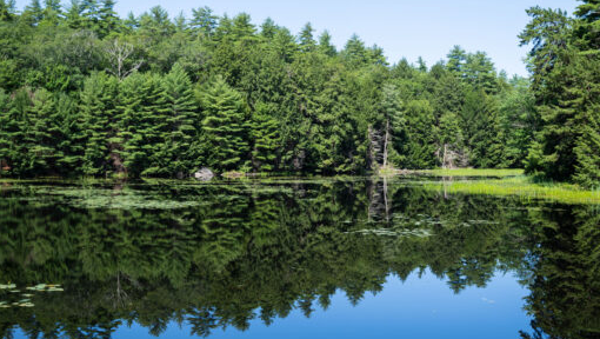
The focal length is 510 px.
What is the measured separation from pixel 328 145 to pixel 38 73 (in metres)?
33.4

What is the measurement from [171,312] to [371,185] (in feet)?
122

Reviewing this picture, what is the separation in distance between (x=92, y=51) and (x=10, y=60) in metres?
9.29

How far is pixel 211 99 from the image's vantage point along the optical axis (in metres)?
58.4

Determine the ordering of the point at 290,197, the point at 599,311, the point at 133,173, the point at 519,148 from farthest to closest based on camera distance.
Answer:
the point at 519,148 > the point at 133,173 > the point at 290,197 > the point at 599,311

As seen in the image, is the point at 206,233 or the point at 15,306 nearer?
the point at 15,306

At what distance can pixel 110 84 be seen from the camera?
2101 inches

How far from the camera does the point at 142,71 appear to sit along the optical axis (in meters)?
67.1

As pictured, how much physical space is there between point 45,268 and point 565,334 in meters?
11.5

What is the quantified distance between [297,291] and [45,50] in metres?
54.7

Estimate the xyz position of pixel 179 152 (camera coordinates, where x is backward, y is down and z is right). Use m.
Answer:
(-54.75, -1.82, -12.85)

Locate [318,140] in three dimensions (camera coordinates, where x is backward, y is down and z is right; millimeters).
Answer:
(-64641, -3660, 2323)

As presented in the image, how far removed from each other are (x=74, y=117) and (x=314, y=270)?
1754 inches

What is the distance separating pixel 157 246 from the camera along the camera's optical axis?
15.2 meters

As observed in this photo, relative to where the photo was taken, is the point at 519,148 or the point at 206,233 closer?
the point at 206,233

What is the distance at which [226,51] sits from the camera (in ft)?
217

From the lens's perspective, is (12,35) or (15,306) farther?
(12,35)

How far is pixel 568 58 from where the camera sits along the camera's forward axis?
35.8 meters

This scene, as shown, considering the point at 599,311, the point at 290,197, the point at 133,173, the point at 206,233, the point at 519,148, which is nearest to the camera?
the point at 599,311

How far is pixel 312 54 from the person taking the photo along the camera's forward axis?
74189 mm

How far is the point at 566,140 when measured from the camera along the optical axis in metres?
34.2

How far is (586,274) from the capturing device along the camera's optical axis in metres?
12.0

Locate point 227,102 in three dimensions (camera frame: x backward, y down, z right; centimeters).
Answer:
(-5790, -752, -817)
